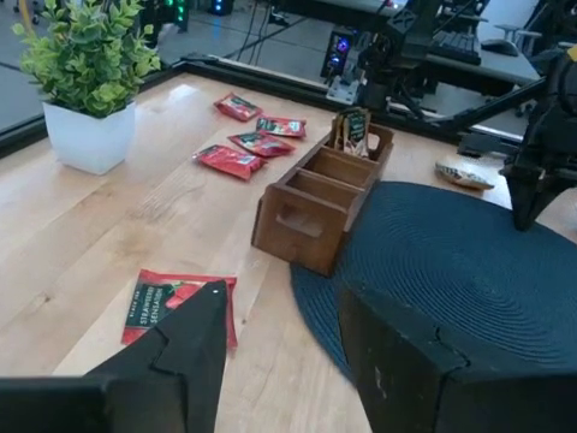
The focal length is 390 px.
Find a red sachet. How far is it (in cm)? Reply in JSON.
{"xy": [225, 160], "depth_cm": 46.4}
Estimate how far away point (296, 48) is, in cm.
427.9
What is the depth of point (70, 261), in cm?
30.6
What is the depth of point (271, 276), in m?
0.33
